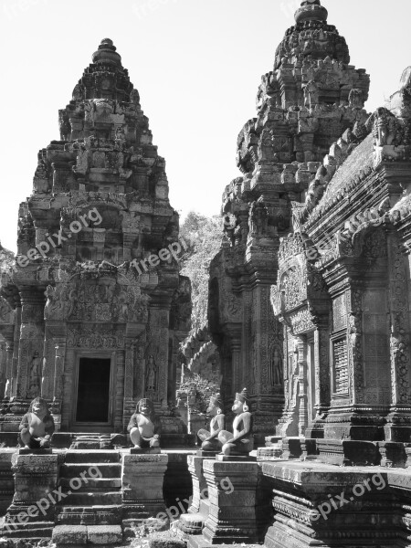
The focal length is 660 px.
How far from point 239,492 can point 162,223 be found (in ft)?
35.4

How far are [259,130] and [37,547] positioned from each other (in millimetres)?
14073

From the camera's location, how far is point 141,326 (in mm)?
15875

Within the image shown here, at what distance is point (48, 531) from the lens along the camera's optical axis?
9.99 m

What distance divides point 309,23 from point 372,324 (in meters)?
15.7

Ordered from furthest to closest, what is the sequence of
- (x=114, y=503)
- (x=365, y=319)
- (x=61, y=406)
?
(x=61, y=406) → (x=114, y=503) → (x=365, y=319)

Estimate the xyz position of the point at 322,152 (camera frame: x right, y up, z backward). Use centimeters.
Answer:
(339, 349, -1908)

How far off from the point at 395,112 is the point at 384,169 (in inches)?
41.5

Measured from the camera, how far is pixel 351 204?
10.5m

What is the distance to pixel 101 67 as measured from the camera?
21000 mm

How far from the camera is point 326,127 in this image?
19344mm

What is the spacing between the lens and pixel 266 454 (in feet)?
41.3

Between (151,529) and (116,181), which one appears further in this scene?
(116,181)

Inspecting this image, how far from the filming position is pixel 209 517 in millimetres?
8383

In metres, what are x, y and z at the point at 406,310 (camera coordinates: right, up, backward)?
(2.66, -0.48, -8.71)

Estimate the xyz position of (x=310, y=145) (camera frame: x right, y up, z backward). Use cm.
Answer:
(303, 369, -1900)

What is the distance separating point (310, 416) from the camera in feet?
38.3

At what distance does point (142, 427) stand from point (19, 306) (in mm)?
7409

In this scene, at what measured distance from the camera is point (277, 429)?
14.7 metres

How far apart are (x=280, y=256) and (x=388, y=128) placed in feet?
12.0

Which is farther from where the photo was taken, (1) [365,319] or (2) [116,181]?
(2) [116,181]

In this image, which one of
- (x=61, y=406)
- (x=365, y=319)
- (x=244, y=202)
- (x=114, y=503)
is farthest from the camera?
(x=244, y=202)

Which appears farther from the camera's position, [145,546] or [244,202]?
[244,202]
